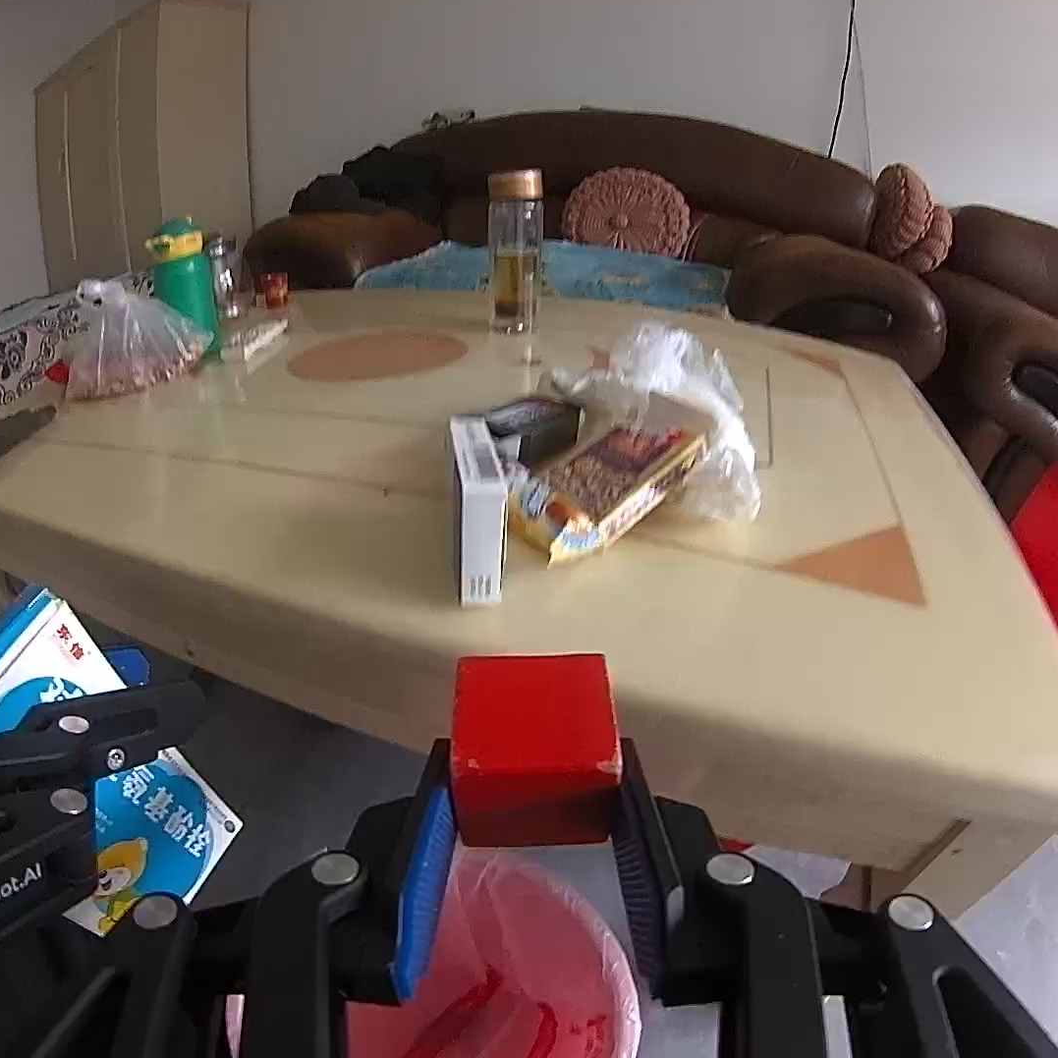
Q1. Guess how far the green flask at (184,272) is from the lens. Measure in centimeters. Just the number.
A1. 60.2

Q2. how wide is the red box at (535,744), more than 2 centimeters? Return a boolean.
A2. true

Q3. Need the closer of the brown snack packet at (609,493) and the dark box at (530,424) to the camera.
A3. brown snack packet

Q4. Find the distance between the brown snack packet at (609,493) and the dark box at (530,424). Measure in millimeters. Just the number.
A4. 95

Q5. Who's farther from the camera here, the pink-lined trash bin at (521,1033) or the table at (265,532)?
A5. pink-lined trash bin

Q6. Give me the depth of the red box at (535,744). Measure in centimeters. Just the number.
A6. 10.5

